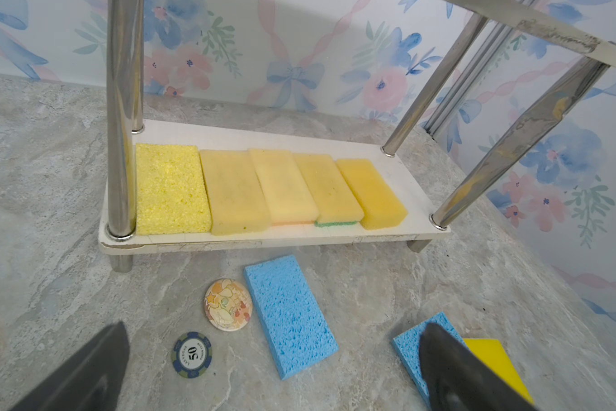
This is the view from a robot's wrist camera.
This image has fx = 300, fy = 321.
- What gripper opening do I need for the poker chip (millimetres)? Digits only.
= 39
